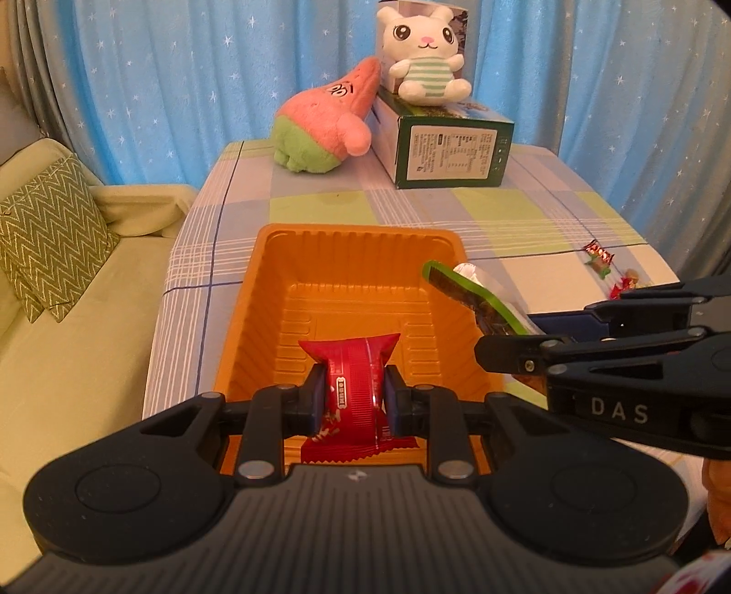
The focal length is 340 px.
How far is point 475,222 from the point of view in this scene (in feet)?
1.573

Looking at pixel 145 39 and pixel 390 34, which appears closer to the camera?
pixel 390 34

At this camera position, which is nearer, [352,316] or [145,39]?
[352,316]

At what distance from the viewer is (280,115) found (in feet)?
1.691

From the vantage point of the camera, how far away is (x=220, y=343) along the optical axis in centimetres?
32.5

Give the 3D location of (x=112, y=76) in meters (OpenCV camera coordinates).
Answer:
(-0.783, -0.679, 0.719)

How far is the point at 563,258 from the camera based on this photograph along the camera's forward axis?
1.426 feet

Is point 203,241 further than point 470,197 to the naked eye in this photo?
No

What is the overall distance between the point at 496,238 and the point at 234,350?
378 millimetres

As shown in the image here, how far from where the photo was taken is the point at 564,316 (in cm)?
15.1

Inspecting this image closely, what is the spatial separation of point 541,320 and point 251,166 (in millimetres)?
567

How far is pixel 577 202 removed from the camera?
553mm

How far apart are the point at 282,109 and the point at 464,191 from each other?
0.340 m

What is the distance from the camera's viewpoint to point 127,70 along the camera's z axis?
0.716 metres

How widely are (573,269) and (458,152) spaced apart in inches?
10.02

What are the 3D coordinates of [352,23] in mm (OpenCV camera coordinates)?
(-10, -622, 622)

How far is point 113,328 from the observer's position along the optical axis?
0.719 meters
